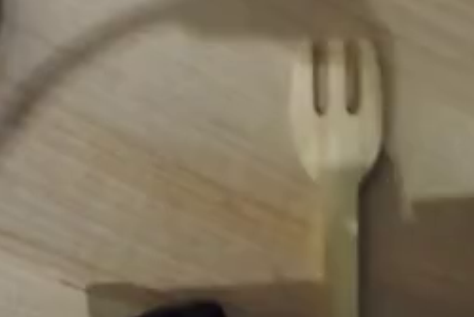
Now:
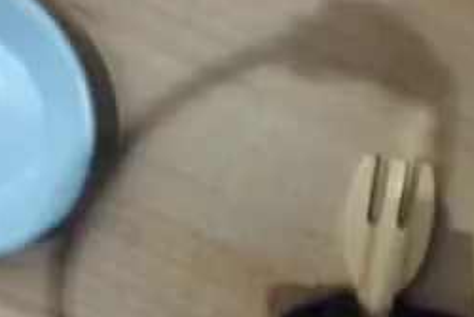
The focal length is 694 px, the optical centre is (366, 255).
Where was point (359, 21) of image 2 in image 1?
out of view
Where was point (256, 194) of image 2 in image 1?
[166, 79]
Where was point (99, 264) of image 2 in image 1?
out of view
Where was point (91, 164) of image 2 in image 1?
out of view
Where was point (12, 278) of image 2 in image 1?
out of view
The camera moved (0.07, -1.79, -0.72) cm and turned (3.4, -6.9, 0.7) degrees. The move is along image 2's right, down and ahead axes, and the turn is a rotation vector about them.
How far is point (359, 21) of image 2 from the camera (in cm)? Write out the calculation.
In image 1: out of view, so can't triangulate
Estimated depth ≈ 18.7 cm
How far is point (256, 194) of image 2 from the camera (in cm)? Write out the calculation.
In image 1: (166, 79)
Lens distortion: small
With the camera's turn undone = (166, 79) rotated by (-3.4, 6.9, -0.7) degrees = (254, 128)
Disparity in y = 128 - 194 = -66 px
Pixels from centre = 128 - 255 = -127 px
Depth = (focal length × move down - pixels from centre × move ahead) / disparity = (694 × (-1.79) - (-127) × (-0.72)) / (-66) = (-1242.26 - 91.44) / (-66) = -1333.7 / (-66) = 20.2 cm
